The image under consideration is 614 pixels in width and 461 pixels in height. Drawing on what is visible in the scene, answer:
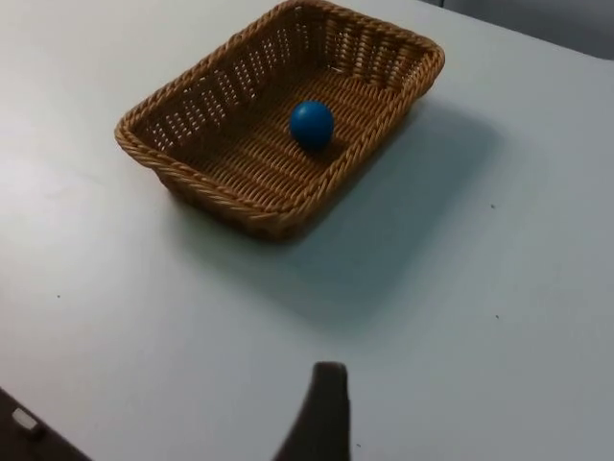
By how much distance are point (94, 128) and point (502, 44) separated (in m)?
0.485

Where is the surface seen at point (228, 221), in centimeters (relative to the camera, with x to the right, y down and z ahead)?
(-6.8, -2.3, 51.2)

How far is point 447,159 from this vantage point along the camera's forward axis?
582mm

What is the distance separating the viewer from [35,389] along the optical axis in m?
0.417

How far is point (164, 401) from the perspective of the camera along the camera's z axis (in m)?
0.413

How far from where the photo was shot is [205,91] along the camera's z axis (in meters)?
0.570

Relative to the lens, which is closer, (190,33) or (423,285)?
(423,285)

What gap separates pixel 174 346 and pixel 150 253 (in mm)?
96

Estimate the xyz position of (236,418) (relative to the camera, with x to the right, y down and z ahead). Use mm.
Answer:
(-48, 118, 406)

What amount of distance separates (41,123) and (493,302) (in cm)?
47.4

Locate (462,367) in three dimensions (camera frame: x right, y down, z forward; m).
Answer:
(0.116, 0.089, 0.434)

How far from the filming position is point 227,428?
40.1 centimetres

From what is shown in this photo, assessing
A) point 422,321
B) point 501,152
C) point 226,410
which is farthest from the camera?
point 501,152

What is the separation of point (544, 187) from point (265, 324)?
301mm

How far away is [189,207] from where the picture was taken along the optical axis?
1.750 ft

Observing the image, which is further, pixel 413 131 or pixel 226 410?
pixel 413 131

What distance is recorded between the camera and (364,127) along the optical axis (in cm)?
59.5

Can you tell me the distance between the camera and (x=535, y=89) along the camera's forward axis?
0.658m

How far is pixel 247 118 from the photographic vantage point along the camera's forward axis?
603 millimetres

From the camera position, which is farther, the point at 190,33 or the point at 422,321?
the point at 190,33

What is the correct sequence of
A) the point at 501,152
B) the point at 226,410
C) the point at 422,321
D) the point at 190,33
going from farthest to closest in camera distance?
1. the point at 190,33
2. the point at 501,152
3. the point at 422,321
4. the point at 226,410

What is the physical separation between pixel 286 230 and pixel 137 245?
0.128 m

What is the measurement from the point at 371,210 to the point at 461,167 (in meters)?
0.110
